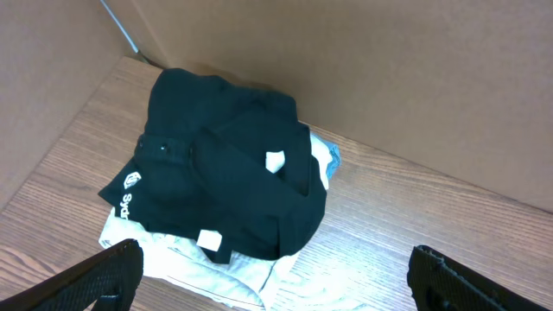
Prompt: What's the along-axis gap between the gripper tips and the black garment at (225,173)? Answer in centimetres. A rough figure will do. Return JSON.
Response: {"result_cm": 21}

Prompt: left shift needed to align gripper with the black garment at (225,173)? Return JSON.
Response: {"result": true}

